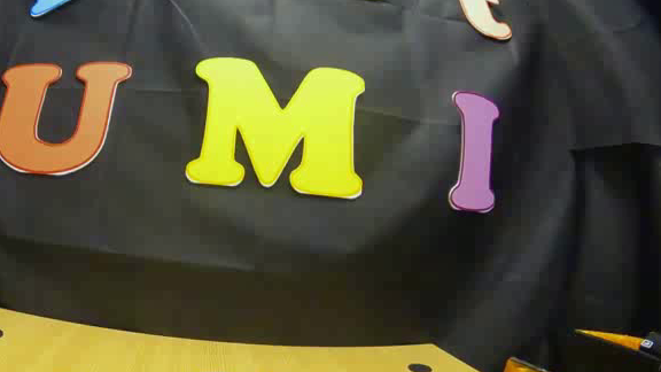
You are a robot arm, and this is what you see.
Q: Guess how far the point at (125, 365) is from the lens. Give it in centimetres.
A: 43.8 cm.
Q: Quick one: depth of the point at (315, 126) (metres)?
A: 0.740 m.
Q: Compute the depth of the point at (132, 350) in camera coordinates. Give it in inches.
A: 19.5 in.
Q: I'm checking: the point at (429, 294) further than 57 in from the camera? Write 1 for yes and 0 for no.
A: 0
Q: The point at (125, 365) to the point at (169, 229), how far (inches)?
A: 11.7 in.
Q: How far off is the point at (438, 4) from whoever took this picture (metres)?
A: 0.951 m.
